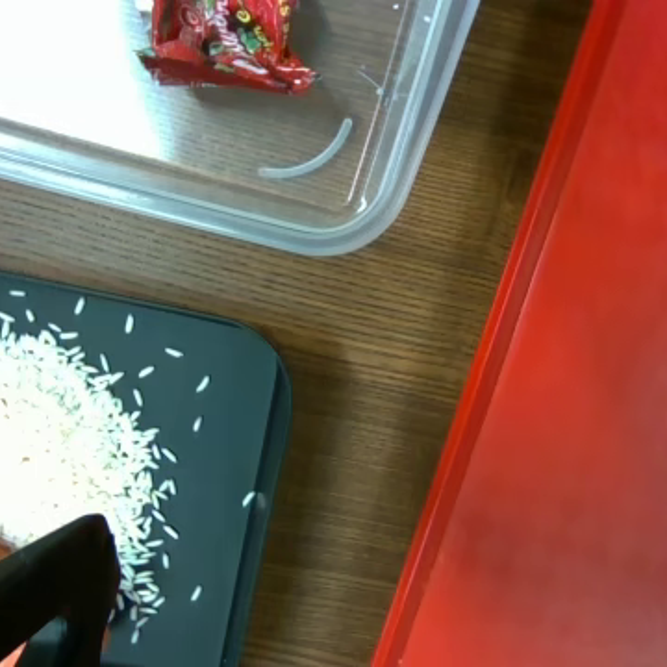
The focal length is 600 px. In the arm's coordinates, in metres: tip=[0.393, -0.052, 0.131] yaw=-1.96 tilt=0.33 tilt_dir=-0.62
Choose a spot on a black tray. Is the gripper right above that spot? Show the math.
Black tray: at (217, 373)
Spot straight below the gripper: (381, 372)
Gap right in the image ~ -0.062 m
Gap up in the image ~ 0.001 m
Image right, in the arm's axes = (cos(yaw), sin(yaw)) = (cos(-1.96), sin(-1.96)) = (-0.379, -0.925)
Image up, in the arm's axes = (-sin(yaw), cos(yaw)) = (0.925, -0.379)
Move = gap right * image right + gap up * image up = -0.062 * (-0.379, -0.925) + 0.001 * (0.925, -0.379) = (0.024, 0.057) m
New position = tip + move = (0.393, -0.052) + (0.024, 0.057) = (0.417, 0.005) m
Distance to move = sqrt(0.024**2 + 0.057**2) = 0.062 m
Lined up (within 0.02 m)? 0.062 >= 0.02, so no
